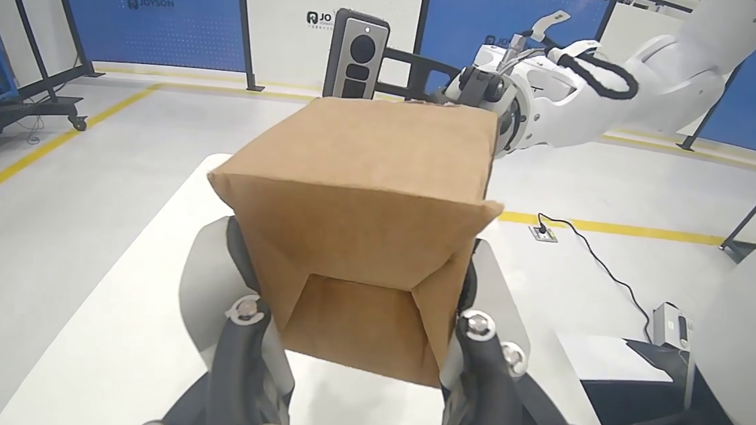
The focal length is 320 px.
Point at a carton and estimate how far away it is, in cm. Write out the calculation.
Location: (360, 172)
Opposite edges: (212, 186), (469, 252)
Apparent size = √((469 - 212)² + (252 - 186)²) = 265 px
Real size ≈ 7.4 cm
Distance = focal length · real size / apparent size = 320 · 7.4 / 265 = 8.9 cm
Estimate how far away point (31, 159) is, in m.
1.678
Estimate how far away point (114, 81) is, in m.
2.737
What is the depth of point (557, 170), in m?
2.306
